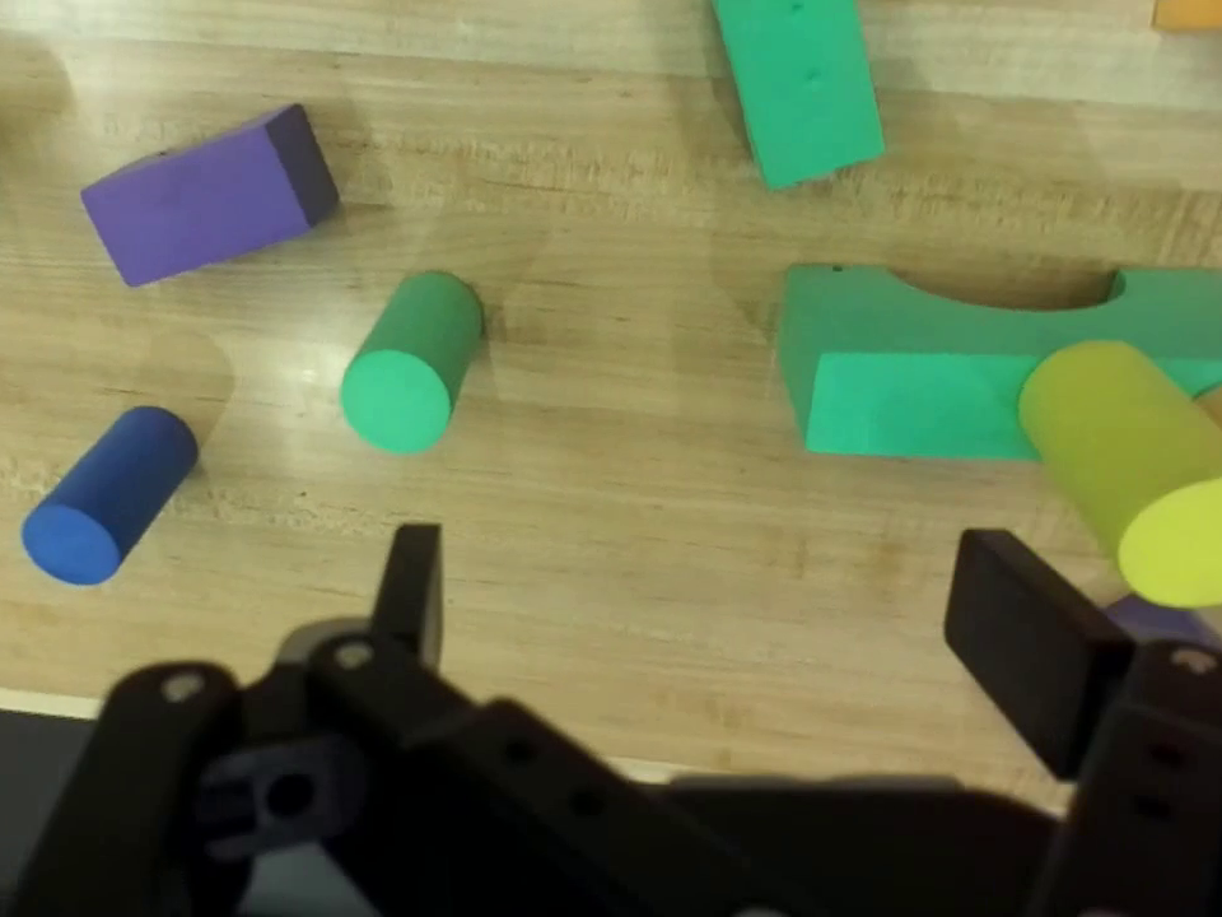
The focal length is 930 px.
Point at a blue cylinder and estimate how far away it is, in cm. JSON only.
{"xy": [88, 524], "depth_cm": 35.7}
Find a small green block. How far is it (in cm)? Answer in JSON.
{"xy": [796, 42], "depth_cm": 27.6}
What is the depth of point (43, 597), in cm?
49.1
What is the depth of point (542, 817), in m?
0.081
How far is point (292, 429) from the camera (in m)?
0.414
